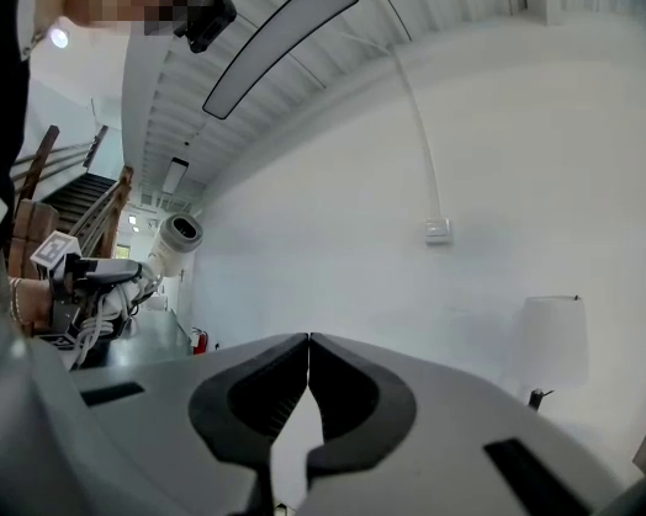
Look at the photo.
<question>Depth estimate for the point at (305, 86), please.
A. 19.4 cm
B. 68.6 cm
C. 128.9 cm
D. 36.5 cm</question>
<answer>C</answer>
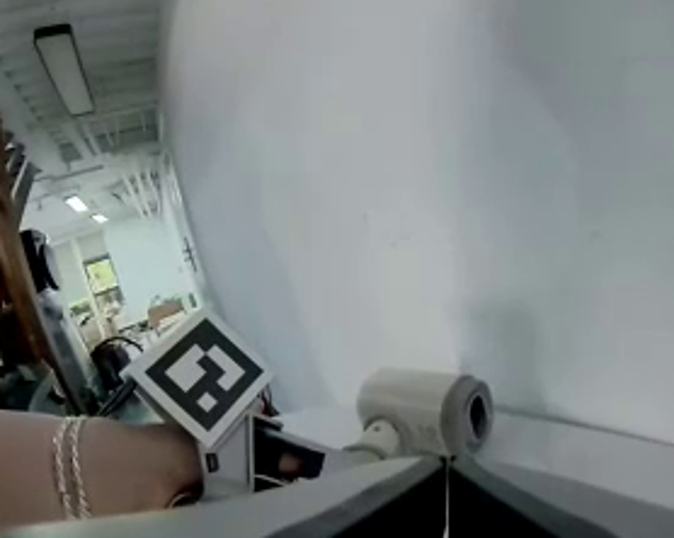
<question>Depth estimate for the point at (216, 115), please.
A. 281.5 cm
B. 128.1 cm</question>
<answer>B</answer>
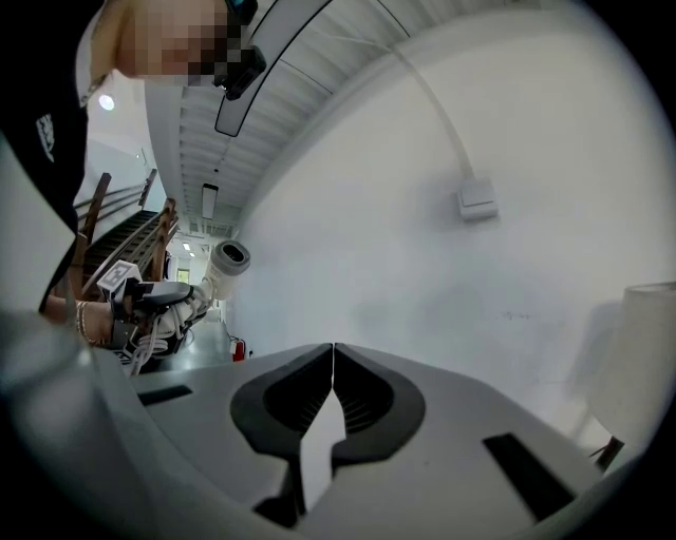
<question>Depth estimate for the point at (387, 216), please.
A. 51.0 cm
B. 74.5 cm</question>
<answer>A</answer>
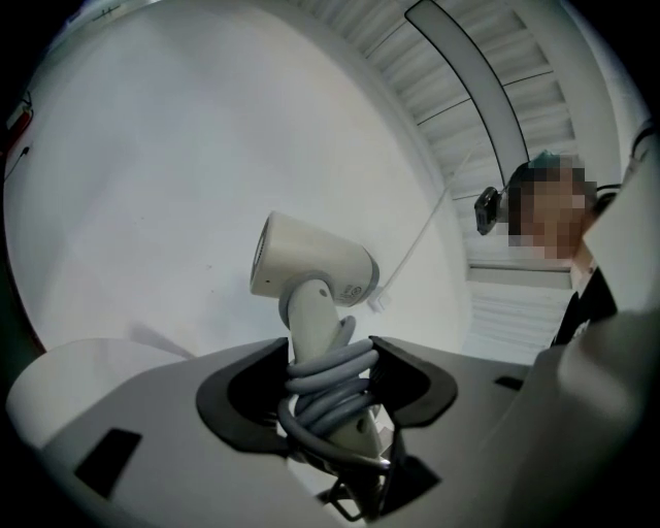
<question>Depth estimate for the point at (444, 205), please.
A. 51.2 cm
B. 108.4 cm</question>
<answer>B</answer>
